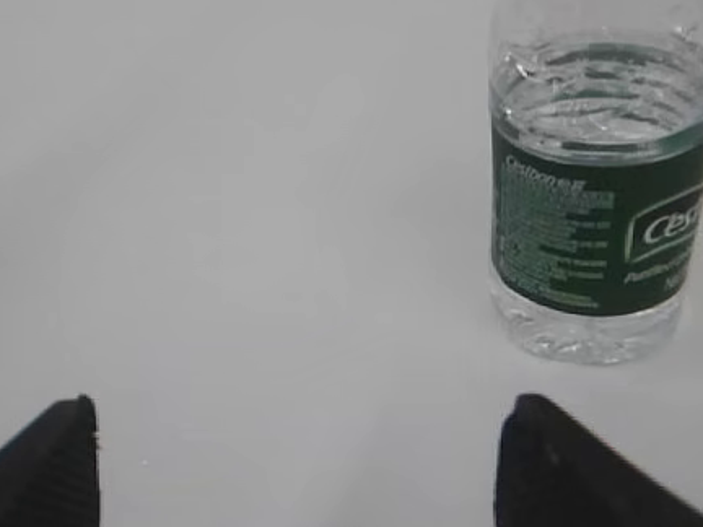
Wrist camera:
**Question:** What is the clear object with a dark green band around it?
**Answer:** A plastic water bottle

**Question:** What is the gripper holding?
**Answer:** Nothing

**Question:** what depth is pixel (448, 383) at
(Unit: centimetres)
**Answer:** About 26.2 cm from the camera.

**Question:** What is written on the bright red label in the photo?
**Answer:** The label in the photo is dark green, not red, and its partly visible text appears to read "Cestbon".

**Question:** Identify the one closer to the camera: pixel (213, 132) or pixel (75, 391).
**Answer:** Closer: pixel (75, 391)

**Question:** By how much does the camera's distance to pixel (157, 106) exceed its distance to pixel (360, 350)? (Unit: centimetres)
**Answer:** The gap is 14.6 cm.

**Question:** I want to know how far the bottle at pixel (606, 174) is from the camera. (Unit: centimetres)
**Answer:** I'd estimate 20.9 cm.

